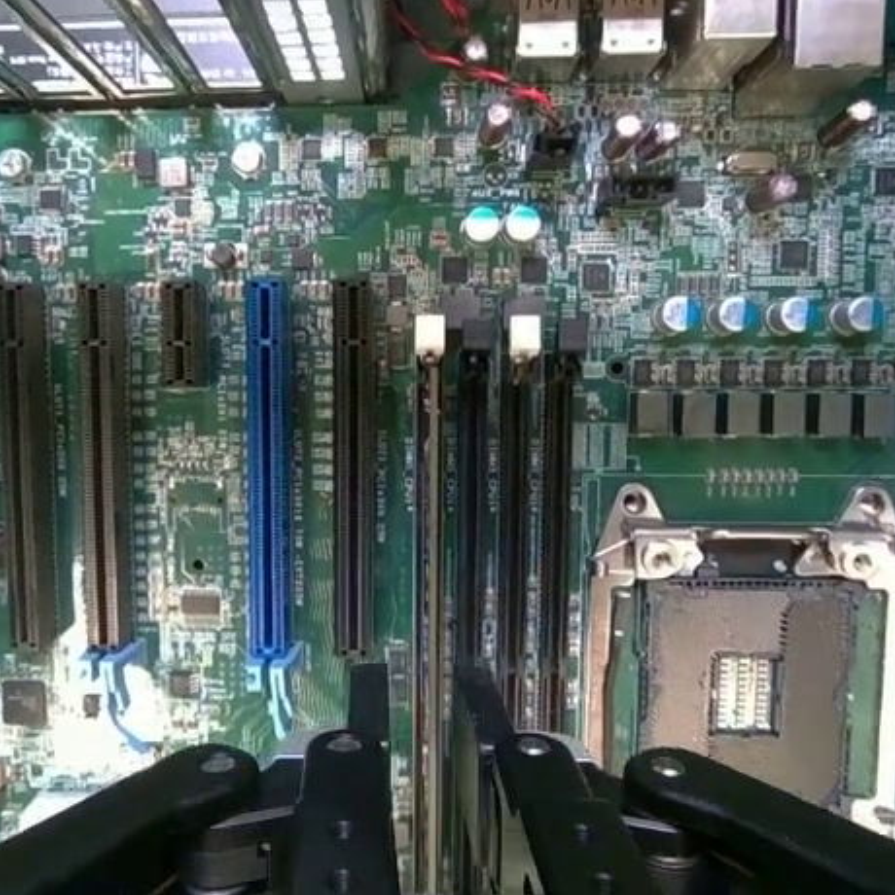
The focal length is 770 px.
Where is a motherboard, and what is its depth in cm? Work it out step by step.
Position in the image: (255, 401)
Opposite edges: (401, 100), (416, 874)
Size in pixels = √((416 − 401)² + (874 − 100)²) = 774 px
Real size ≈ 19.2 cm
Depth = focal length × real size / size in pixels = 770 × 19.2 / 774 = 19.1 cm
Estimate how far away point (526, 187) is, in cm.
18.2
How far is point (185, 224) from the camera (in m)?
0.19
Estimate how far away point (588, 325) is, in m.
0.17
